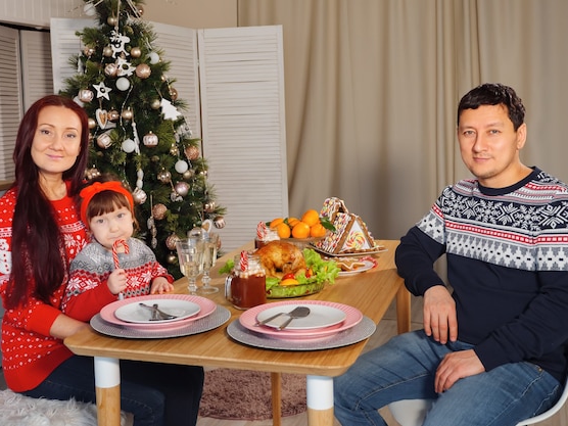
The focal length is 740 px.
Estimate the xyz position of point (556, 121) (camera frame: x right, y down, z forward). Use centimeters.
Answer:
(170, -57, 463)

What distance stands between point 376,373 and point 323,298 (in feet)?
0.79

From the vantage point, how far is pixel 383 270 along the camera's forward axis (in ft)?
6.97

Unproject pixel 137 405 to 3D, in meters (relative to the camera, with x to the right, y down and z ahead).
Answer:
(-0.35, 0.46, 1.78)

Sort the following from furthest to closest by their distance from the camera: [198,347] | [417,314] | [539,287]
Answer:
[417,314] → [539,287] → [198,347]

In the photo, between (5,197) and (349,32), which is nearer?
(5,197)

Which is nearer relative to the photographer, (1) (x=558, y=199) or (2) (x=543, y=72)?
(1) (x=558, y=199)

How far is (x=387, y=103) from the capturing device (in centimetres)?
497

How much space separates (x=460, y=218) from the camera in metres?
1.92

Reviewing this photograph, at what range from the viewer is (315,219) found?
2545 mm

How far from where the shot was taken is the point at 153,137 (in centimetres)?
338

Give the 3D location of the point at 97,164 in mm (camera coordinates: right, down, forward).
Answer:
(-850, -219, 3380)

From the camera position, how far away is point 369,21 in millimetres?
4954

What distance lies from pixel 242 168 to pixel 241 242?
1.60 ft

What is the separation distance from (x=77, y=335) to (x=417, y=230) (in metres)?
0.96

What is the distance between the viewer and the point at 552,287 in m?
1.67

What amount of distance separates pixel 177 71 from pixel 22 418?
3126mm

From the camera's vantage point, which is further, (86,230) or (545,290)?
(86,230)

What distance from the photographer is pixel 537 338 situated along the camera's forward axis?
1.66 metres

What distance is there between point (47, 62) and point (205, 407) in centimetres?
236

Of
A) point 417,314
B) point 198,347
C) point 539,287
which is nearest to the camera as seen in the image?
point 198,347

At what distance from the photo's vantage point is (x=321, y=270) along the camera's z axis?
6.25 ft

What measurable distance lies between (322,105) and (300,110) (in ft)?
0.56
